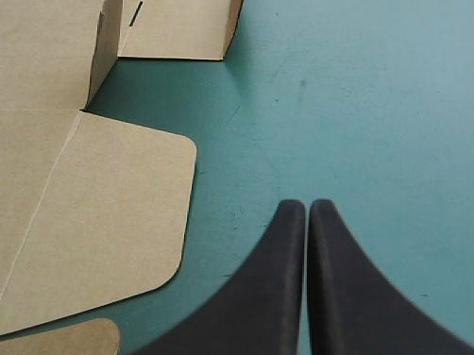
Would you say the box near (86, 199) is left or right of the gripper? Left
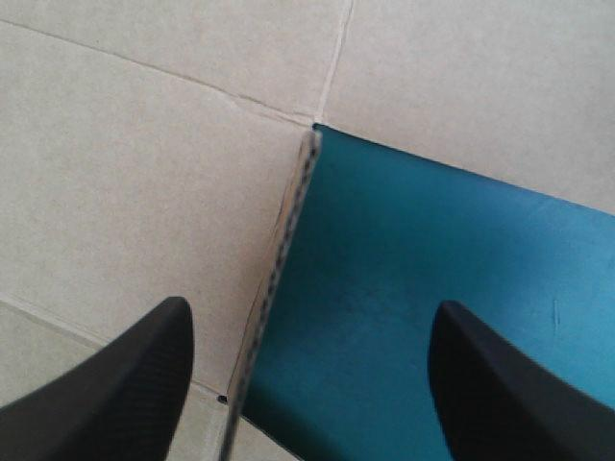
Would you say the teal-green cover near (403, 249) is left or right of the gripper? Right
